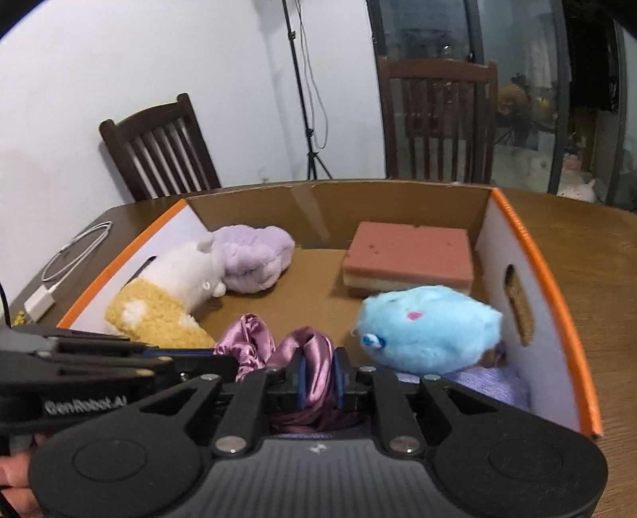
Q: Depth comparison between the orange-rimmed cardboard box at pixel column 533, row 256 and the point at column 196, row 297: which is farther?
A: point at column 196, row 297
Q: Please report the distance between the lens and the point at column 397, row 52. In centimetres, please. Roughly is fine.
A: 128
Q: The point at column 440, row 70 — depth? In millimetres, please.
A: 697
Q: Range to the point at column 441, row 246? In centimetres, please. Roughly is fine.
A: 22
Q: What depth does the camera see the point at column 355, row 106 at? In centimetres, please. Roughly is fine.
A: 142
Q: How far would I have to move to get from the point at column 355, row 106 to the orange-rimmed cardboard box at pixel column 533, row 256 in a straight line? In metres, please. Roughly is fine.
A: 1.62
